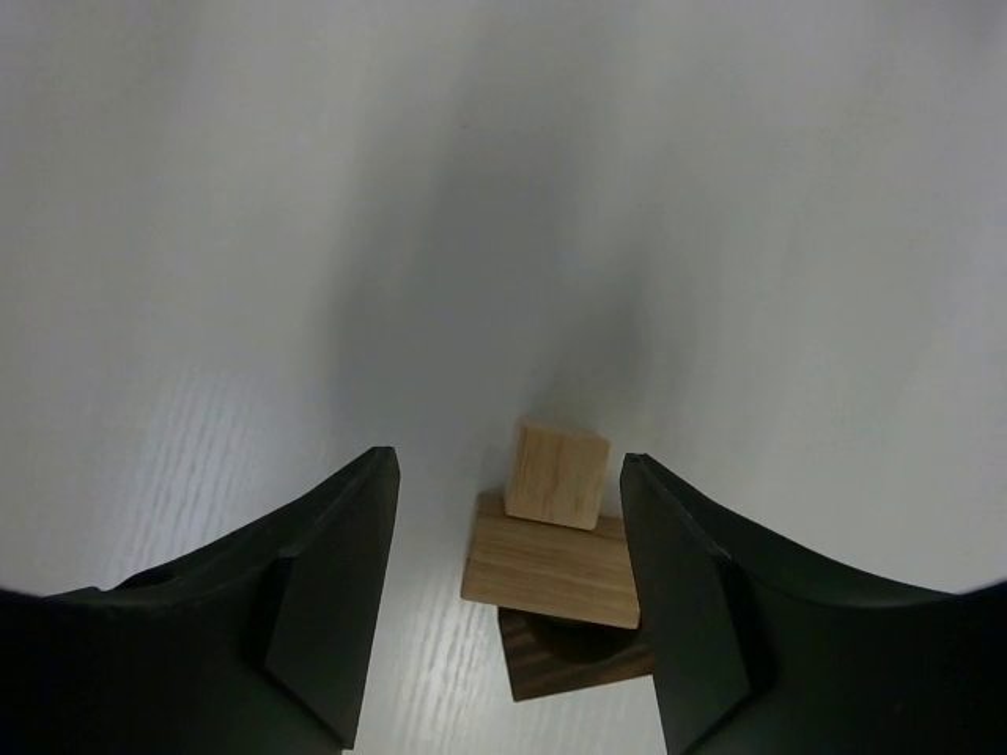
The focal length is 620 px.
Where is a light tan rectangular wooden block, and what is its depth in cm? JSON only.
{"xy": [537, 567], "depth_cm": 20.0}
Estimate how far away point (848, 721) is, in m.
0.054
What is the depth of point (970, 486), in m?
0.236
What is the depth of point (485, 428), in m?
0.227
